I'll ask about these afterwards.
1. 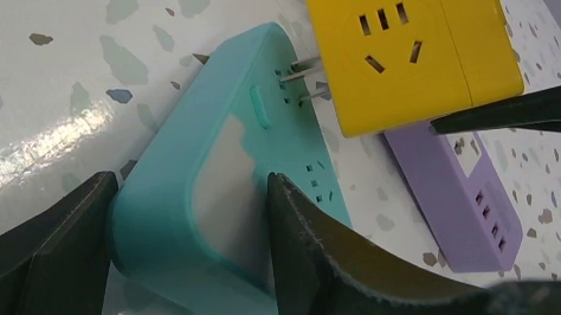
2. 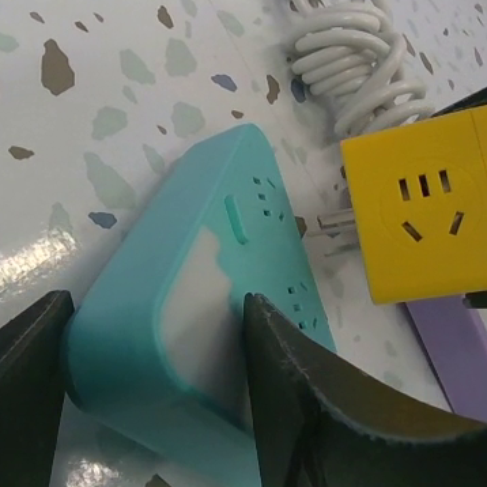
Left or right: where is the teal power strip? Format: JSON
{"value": "left"}
